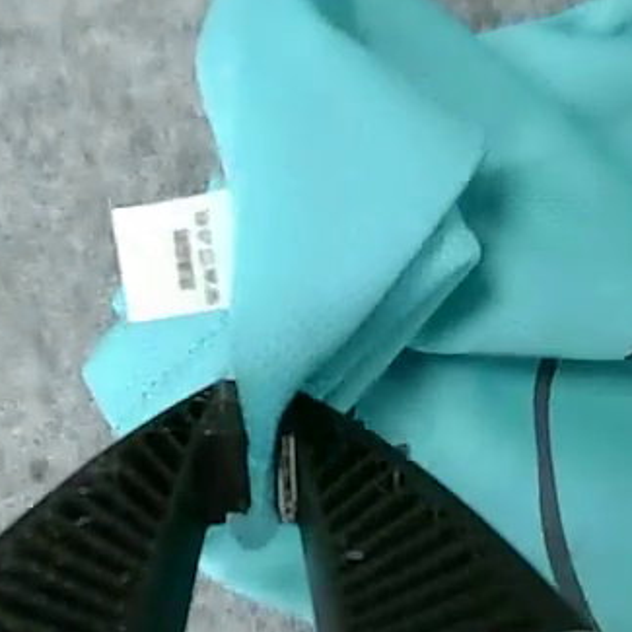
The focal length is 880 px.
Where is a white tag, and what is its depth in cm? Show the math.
Position in the image: (172, 257)
Opposite edges: (166, 201), (186, 314)
Span in the image = sqrt((186 - 166)**2 + (314 - 201)**2) = 115 px
Real span ~ 1.9 cm
Depth = focal length * real span / span in the image = 880 * 1.9 / 115 = 14.5 cm
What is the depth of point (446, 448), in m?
0.139
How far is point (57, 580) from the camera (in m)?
0.090
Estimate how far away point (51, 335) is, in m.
0.149
